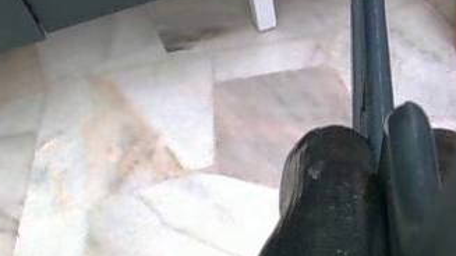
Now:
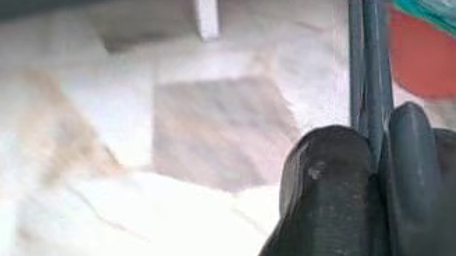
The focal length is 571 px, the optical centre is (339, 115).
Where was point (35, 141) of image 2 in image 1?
[100, 146]
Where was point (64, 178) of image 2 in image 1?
[129, 184]
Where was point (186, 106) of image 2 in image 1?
[246, 102]
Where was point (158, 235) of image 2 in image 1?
[224, 240]
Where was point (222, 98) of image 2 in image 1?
[283, 92]
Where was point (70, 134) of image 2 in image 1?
[133, 138]
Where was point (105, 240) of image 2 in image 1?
[171, 245]
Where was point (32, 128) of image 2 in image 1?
[97, 134]
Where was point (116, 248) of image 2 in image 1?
[182, 254]
